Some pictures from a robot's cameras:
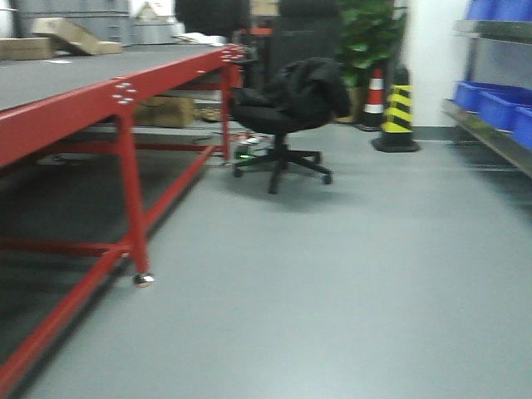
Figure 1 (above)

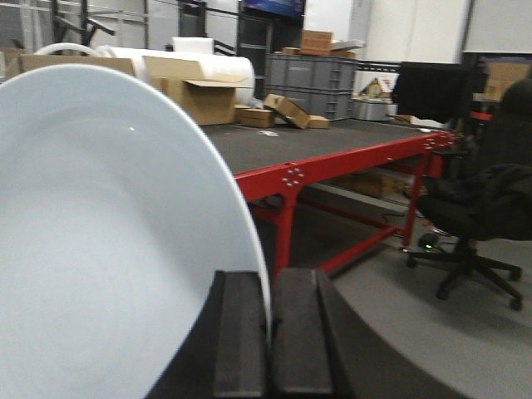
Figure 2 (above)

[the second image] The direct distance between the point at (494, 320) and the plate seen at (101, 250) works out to 2.2 m.
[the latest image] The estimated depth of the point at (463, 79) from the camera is 2.4 m.
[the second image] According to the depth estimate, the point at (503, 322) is 1.9 m from the camera.
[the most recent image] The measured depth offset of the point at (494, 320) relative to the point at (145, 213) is 1.8 m.
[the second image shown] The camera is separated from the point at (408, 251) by 2.6 m.
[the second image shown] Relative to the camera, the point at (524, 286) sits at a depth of 2.2 m.
